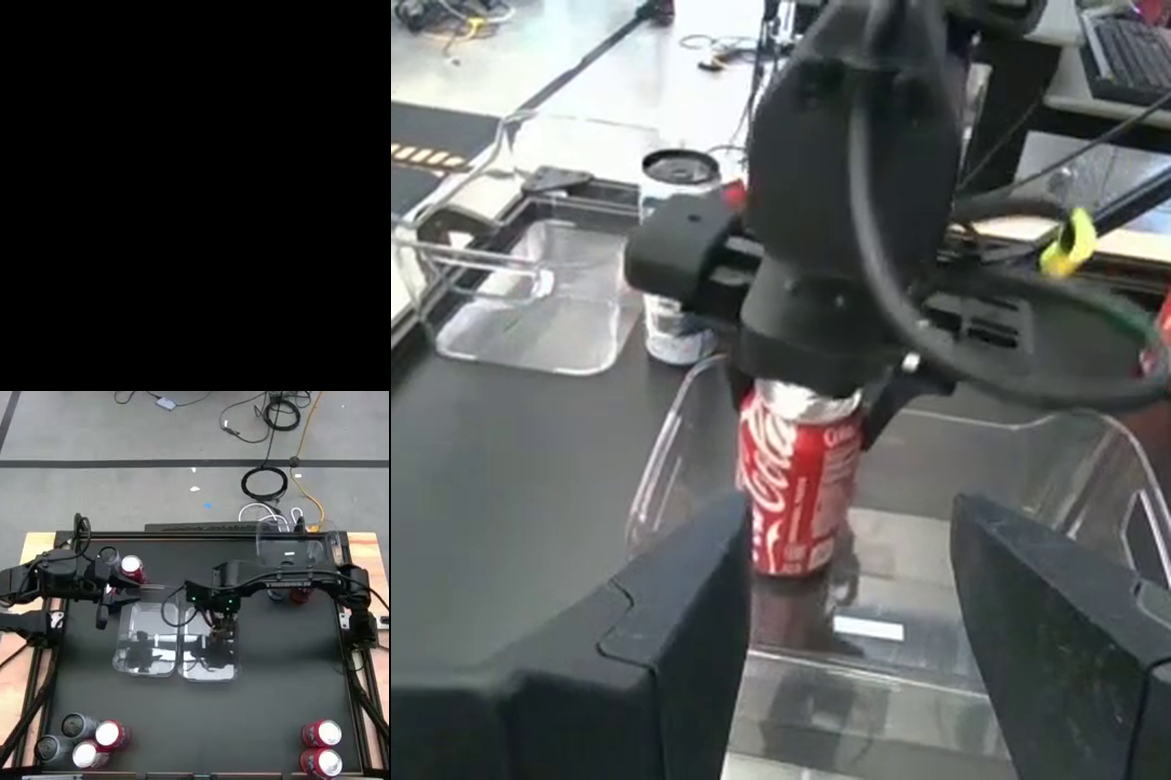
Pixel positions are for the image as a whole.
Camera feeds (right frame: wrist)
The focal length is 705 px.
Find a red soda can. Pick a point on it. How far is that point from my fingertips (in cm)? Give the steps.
Where the fingertips would meet: pixel (869, 521), depth ≈ 11.0 cm
Red soda can: pixel (799, 488), depth ≈ 36.4 cm
Ahead = object depth − fingertip depth = 36.4 − 11.0 = 25.4 cm
Right of the fingertips ≈ -1.3 cm
Down from the fingertips ≈ 2.7 cm
Straight-line distance = √(ahead² + right² + down²) = √(25.4² + (-1.3)² + 2.7²) = 25.6 cm
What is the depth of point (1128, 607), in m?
0.066
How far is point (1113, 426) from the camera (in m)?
0.402
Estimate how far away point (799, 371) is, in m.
0.272
